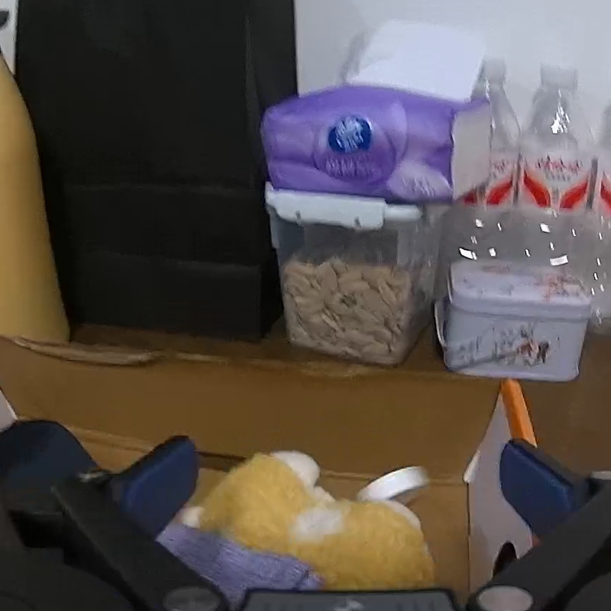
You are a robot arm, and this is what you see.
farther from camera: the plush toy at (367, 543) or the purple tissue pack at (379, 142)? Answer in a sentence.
Of the two, the plush toy at (367, 543) and the purple tissue pack at (379, 142), the farther is the purple tissue pack.

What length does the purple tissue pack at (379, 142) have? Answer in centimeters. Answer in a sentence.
Judging from the image, the purple tissue pack at (379, 142) is about 15.9 cm long.

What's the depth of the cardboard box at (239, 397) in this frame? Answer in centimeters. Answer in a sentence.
The cardboard box at (239, 397) appears at a camera distance of 27.1 cm.

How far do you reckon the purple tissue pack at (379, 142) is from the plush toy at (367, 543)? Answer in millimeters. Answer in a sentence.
A straight line from the purple tissue pack at (379, 142) to the plush toy at (367, 543) would be 238 mm long.

